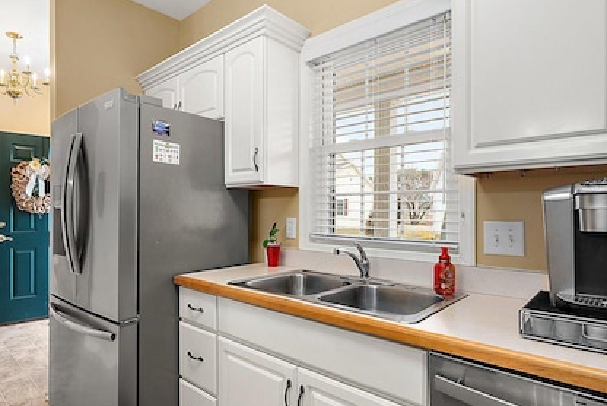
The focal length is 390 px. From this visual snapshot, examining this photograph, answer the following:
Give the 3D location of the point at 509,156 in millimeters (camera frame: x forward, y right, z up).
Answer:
(1366, 647, 146)

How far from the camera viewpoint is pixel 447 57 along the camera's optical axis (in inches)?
72.2

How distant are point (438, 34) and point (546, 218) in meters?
1.00

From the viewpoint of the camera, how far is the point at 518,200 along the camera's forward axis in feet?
5.42

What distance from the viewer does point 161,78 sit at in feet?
8.94

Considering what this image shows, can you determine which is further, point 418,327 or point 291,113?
point 291,113

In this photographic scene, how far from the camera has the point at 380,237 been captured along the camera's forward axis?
2.09m

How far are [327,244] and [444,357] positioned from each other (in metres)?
1.16

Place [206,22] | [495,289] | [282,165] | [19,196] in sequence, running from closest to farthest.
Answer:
[495,289]
[282,165]
[206,22]
[19,196]

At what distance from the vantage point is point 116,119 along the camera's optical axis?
172 cm

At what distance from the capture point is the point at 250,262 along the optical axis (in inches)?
97.6

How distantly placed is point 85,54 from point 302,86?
1.58 metres

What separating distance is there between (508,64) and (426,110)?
0.57m

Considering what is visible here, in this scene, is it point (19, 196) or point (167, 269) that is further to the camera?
point (19, 196)

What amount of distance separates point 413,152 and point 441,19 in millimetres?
589

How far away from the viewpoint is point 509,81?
1365mm

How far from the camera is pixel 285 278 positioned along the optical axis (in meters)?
2.02

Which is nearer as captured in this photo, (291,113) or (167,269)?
(167,269)

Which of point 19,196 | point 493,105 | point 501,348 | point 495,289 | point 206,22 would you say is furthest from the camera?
point 19,196

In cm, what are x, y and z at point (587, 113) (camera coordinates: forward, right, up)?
(125, 79, 25)

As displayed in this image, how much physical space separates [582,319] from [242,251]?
165cm

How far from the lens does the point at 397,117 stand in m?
2.01

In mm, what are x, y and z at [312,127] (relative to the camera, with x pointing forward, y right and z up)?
(2307, 36, 432)
